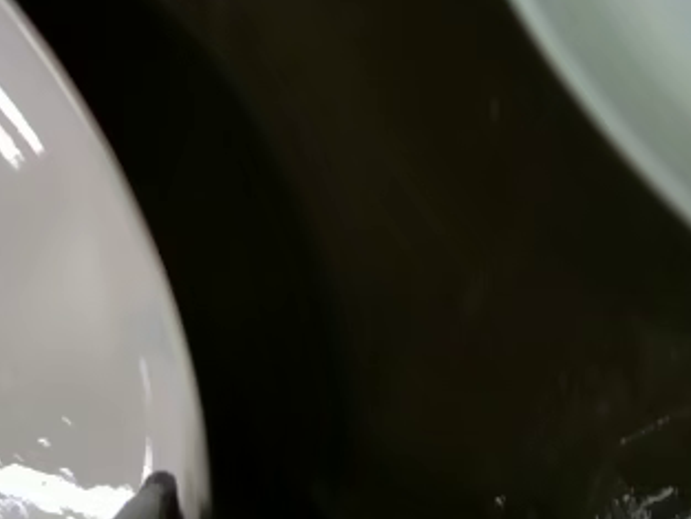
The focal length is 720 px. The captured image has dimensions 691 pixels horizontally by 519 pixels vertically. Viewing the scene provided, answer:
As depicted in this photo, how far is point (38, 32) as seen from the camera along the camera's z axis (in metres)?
0.094

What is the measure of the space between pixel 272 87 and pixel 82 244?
3.5cm

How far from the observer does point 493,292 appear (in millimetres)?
98

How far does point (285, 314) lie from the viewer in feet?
0.329

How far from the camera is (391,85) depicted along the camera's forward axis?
9.4 centimetres

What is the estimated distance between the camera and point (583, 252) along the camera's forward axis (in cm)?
9.6

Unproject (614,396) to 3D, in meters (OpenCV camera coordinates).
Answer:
(0.034, 0.017, 0.099)

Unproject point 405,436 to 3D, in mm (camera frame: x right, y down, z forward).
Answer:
(8, 24, 103)

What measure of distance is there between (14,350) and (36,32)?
47 mm

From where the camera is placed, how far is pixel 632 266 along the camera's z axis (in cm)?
9.6

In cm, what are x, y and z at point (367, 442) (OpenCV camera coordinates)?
(0.3, 2.6, 10.3)

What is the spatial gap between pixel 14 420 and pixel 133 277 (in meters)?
0.031

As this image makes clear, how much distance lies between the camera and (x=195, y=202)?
0.320 feet

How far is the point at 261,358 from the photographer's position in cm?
10.2

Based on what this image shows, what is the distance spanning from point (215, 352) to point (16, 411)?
0.109 feet

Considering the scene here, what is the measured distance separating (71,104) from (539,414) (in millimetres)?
76

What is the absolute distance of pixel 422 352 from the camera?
0.329ft
